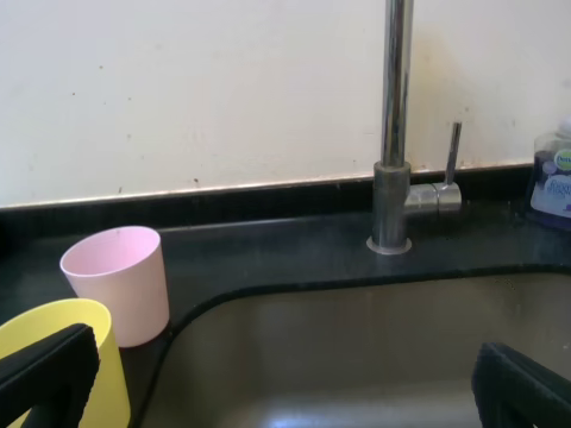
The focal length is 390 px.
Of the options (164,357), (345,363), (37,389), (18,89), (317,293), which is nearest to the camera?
(37,389)

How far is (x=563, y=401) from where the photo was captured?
6.9 centimetres

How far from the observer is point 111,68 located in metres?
0.435

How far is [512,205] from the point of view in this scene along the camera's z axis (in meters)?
0.486

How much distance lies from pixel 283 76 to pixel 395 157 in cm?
16.3

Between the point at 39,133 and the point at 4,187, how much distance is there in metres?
0.092

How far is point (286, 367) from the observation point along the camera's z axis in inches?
16.20

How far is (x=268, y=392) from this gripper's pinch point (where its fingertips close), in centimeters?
34.3

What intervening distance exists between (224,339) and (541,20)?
1.586 ft

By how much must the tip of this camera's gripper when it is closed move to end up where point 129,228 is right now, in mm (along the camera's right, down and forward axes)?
(-137, -22, 243)

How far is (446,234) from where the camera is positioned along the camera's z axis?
1.430ft

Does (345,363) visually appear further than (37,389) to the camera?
Yes

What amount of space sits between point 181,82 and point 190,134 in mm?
60

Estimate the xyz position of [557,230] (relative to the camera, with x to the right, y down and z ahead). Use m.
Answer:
(0.301, 0.018, 0.429)

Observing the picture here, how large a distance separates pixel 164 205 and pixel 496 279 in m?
0.382

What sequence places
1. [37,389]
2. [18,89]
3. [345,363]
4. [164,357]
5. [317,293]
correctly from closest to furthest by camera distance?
[37,389] < [164,357] < [317,293] < [345,363] < [18,89]

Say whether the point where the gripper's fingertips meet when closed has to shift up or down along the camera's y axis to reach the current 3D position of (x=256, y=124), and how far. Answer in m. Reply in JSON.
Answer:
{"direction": "up", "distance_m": 0.142}

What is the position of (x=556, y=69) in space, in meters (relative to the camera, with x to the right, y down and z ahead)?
(0.316, -0.169, 0.452)

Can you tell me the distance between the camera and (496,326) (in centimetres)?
39.4

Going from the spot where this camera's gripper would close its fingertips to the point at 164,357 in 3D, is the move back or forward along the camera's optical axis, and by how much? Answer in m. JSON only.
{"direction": "forward", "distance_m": 0.217}

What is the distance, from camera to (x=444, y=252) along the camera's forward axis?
0.406 meters

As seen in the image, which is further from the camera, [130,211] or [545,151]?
[130,211]

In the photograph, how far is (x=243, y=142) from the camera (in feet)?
1.553

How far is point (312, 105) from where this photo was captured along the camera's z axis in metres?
0.458

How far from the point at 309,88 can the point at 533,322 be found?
34.1 cm

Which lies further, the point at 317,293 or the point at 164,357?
the point at 317,293

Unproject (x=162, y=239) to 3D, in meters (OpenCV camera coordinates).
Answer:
(-0.152, 0.032, 0.481)
